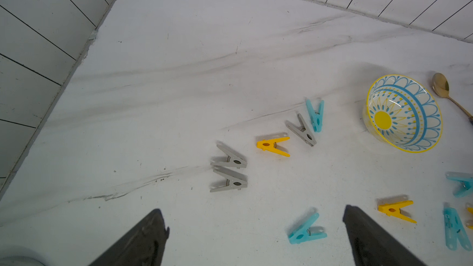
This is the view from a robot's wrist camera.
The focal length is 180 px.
Would the teal-blue plastic clothespin at (302, 235) have to move rightward in the image to sit directly above or below the yellow plastic clothespin at (389, 208)? yes
From the viewpoint of someone looking out from the camera, is the yellow plastic clothespin at (389, 208) on their left or right? right
On which side of the teal-blue plastic clothespin at (302, 235), right or left as the camera sees it, should a brace go so it doesn't tip when the gripper pulls it sideways? left
